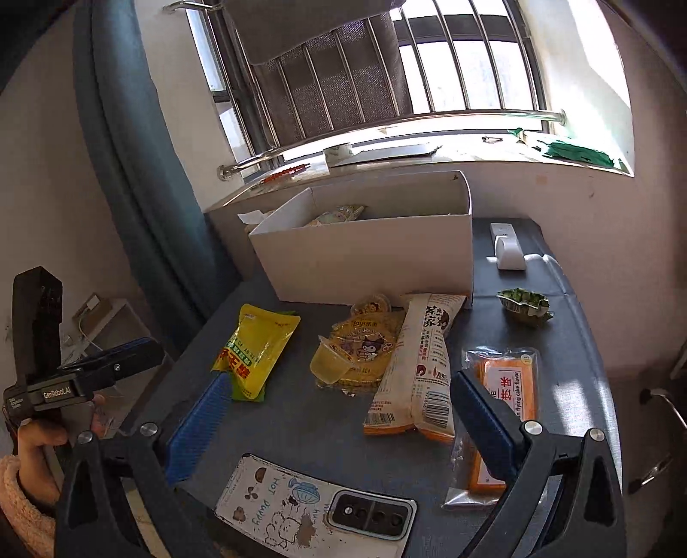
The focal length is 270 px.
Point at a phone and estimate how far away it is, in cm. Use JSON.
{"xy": [313, 505], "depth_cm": 15.7}
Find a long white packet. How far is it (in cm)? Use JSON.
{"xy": [419, 368], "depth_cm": 19.9}
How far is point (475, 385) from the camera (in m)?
0.087
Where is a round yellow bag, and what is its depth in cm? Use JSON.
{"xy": [365, 347], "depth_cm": 26.7}
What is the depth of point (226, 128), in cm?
83.8
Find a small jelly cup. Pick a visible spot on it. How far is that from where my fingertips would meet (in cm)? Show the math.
Where the fingertips would meet: at (340, 369), depth: about 12.9 cm
Small jelly cup: at (330, 363), depth: about 22.9 cm
Ahead = object depth - fingertip depth = 22.9 - 12.9 = 10.0 cm
Right of the fingertips: about -0.8 cm
Down from the fingertips: about 2.3 cm
Total distance = sqrt(ahead^2 + right^2 + down^2) = sqrt(10.0^2 + (-0.8)^2 + 2.3^2) = 10.3 cm
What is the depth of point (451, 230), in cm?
23.8
